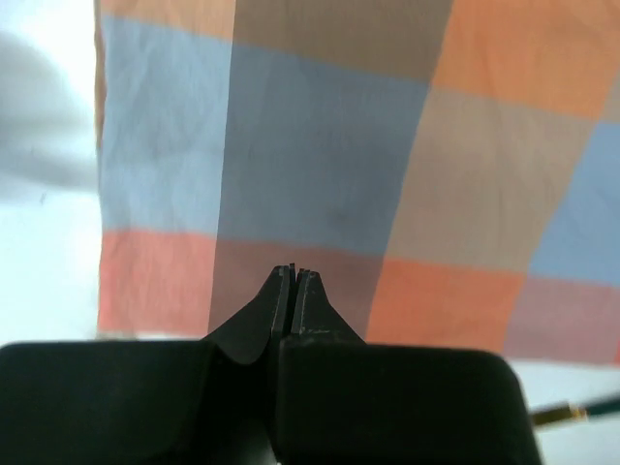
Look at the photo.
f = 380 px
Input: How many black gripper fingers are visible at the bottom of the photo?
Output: Two black gripper fingers are visible.
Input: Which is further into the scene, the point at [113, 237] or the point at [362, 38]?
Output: the point at [113, 237]
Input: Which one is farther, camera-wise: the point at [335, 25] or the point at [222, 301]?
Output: the point at [222, 301]
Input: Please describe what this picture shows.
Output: The picture shows a black gripper above a checked cloth in blue, orange, red and brown tones on a white surface, with part of a thin, dark, stick-like object at the lower right.
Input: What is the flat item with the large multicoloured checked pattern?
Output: It appears to be a piece of cloth.
